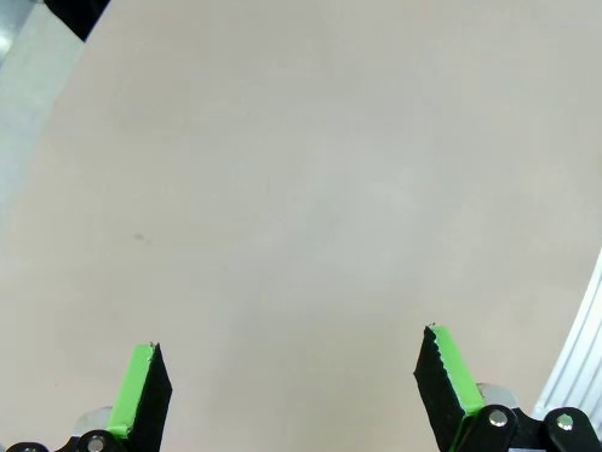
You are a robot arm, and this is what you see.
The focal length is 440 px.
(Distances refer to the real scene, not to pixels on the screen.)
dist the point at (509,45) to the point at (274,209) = 30.2 centimetres.
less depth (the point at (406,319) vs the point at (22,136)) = The point at (406,319).
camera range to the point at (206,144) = 41.5 centimetres.
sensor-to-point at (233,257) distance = 40.3 centimetres.
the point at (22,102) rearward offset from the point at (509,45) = 104.0 centimetres.
